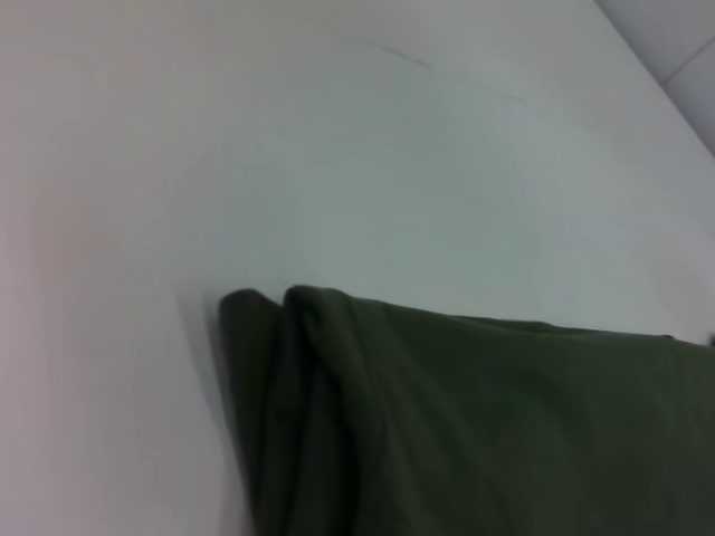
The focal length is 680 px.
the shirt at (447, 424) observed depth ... 0.251 m.
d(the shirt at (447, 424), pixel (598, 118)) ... 0.533 m.
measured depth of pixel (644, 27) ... 1.037 m.
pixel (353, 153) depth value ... 0.366 m.
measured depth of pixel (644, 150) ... 0.719 m.
